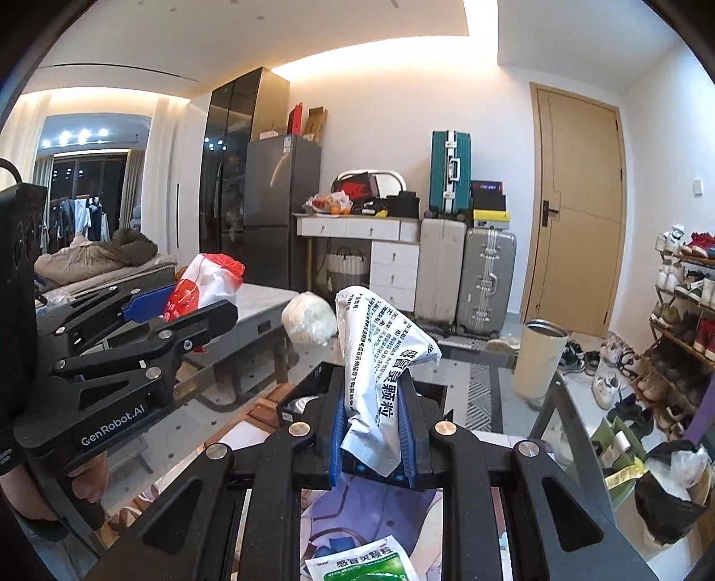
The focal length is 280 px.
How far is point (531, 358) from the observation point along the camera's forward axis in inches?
15.22

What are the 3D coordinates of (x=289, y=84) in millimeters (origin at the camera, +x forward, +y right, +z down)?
(2140, -885, -2450)

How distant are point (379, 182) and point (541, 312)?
69.03 inches

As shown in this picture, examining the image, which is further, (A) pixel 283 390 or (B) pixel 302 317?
(B) pixel 302 317

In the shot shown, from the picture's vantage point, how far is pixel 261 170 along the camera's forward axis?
76.41 inches

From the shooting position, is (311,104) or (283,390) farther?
(311,104)

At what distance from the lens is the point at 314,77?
6.682 ft

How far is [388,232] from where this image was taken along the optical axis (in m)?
1.826

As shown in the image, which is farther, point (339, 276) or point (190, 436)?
point (339, 276)

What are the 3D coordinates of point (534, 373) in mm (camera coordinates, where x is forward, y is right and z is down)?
(387, 270, 106)

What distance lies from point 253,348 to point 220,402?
0.600 m

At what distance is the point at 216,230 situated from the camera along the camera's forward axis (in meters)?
2.443

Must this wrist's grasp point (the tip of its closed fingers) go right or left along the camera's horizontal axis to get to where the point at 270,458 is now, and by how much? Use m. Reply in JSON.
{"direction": "left", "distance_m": 0.028}

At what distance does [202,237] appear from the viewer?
254.5cm

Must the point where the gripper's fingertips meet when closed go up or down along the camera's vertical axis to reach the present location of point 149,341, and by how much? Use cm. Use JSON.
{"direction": "up", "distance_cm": 2.2}

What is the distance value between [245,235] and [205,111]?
176.5 centimetres

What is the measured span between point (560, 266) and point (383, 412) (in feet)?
7.721

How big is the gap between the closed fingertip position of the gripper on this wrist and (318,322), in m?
0.473

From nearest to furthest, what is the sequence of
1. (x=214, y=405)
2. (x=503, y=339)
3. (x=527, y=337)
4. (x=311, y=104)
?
(x=527, y=337) → (x=214, y=405) → (x=503, y=339) → (x=311, y=104)

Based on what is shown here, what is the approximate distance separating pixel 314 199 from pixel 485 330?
5.154 feet

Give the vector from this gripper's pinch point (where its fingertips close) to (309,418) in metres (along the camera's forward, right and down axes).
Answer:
(-0.043, -0.022, 0.000)

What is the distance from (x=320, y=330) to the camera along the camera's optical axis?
23.18 inches

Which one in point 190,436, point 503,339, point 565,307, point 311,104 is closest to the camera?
point 190,436

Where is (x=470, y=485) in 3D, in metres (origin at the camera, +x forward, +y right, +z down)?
(0.053, 0.024, 0.042)

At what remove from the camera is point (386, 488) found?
25.3 cm

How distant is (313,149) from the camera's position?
2.109m

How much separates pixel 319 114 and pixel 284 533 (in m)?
2.852
